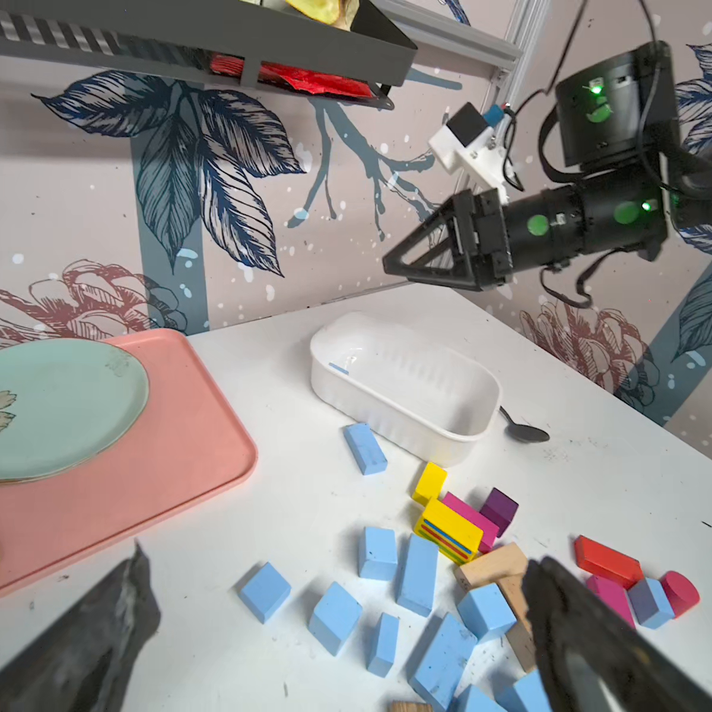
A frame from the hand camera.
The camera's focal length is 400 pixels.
Is the red block @ x=596, y=557 less than 26 cm from the gripper's fingertips? Nope
